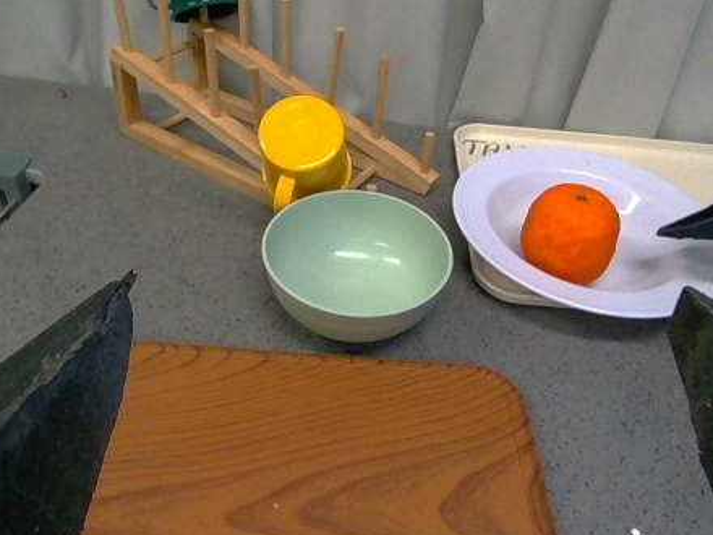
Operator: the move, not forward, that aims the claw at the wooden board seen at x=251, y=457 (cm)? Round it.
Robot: left: 6, down: 26
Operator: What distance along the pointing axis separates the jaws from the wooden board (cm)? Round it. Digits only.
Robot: 17
